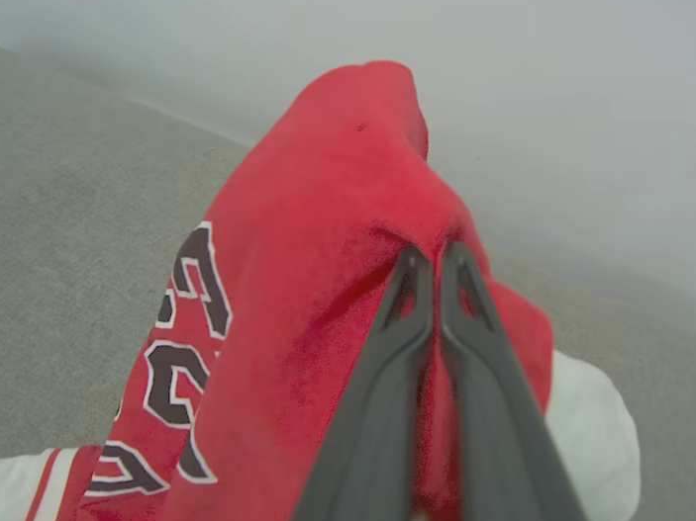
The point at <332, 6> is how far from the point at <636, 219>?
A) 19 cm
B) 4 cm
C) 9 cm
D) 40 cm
D
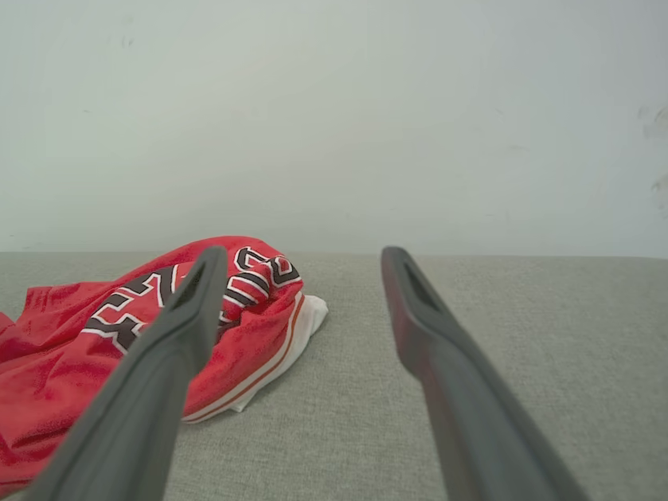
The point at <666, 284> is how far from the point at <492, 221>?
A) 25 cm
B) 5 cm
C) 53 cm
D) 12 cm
A
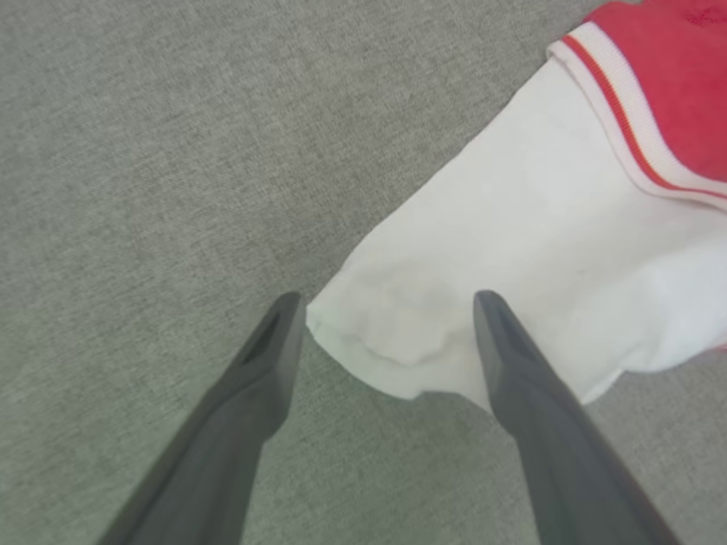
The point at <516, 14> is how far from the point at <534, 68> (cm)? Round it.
2 cm.
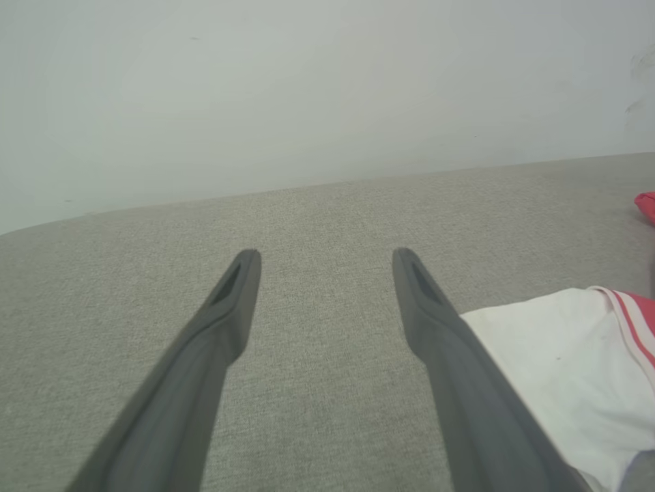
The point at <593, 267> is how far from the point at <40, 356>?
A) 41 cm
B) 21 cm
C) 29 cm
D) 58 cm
A
